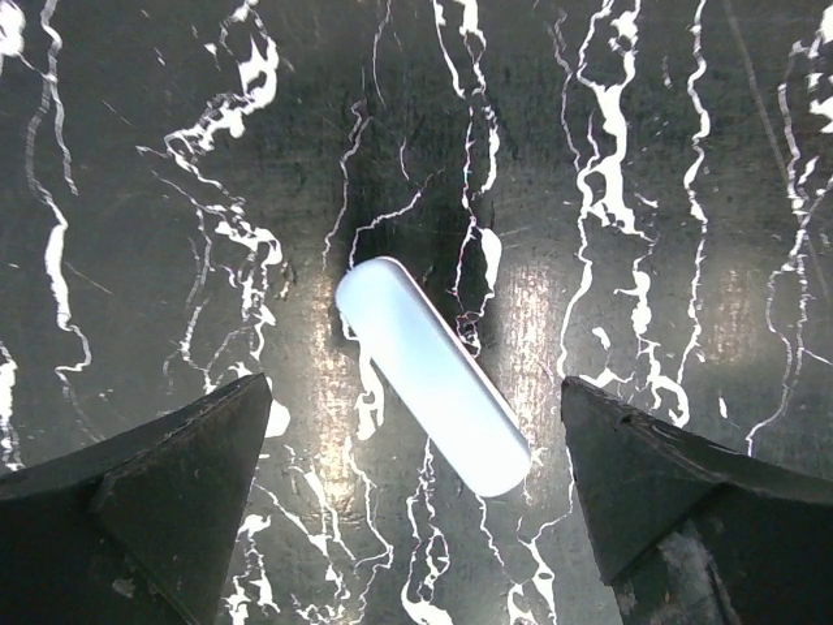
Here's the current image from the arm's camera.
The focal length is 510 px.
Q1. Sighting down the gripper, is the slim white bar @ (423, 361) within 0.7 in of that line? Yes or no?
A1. No

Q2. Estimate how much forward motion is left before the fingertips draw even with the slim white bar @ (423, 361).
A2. About 31 mm

